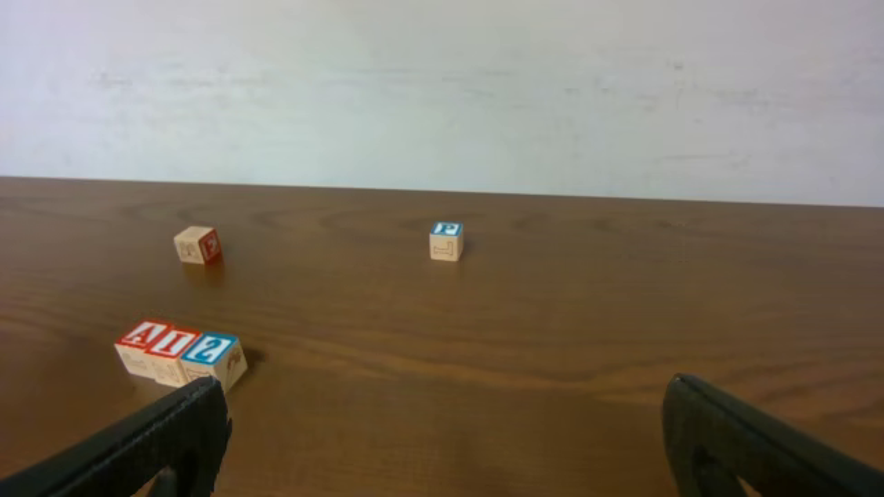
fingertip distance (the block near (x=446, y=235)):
367 mm
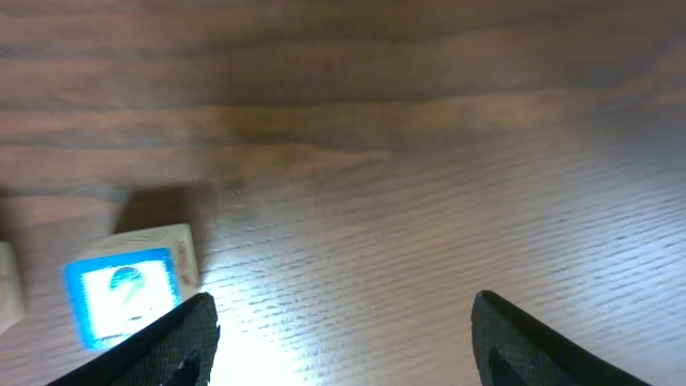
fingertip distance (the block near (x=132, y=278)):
65 mm
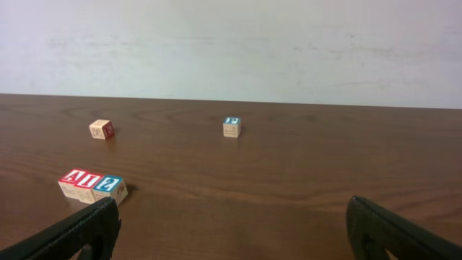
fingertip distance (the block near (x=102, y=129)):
450 mm
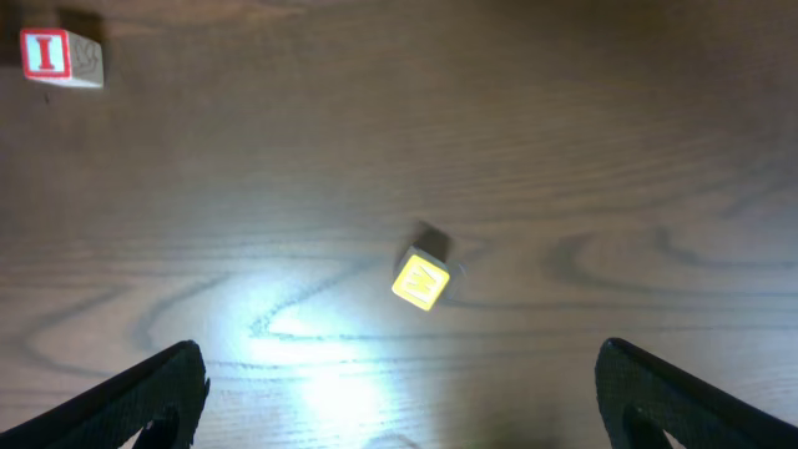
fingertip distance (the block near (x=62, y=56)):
299 mm
